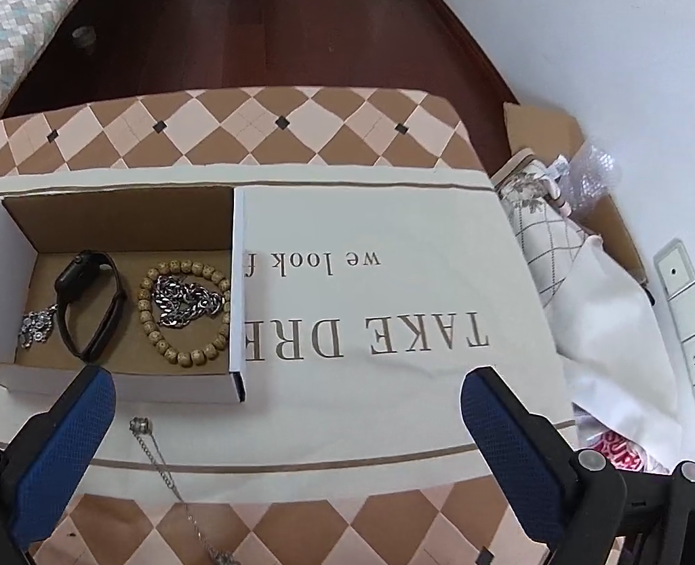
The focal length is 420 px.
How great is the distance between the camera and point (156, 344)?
26.0 centimetres

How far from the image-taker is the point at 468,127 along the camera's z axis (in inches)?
45.52

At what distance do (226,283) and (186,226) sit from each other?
5.0 centimetres

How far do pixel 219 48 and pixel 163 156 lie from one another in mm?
1062

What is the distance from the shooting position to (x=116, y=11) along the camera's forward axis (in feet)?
4.02

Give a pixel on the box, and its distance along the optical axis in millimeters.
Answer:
(128,386), 205 millimeters

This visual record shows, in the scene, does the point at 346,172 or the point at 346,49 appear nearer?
the point at 346,172

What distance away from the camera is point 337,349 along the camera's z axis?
289 millimetres

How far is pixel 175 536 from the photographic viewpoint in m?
0.21

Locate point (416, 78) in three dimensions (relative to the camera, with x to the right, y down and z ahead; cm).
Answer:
(24.2, -65.1, 123.1)

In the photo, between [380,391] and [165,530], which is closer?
[165,530]

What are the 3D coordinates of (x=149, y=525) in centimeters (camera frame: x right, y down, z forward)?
(-11.7, 15.6, 20.9)

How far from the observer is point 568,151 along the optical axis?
2.716 ft

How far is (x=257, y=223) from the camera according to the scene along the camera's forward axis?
1.068 ft

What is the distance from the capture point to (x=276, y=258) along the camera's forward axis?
314 millimetres

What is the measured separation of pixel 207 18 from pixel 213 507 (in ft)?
5.12

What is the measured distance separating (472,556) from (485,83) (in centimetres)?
140.6

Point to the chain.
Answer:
[182,502]

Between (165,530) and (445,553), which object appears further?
(445,553)
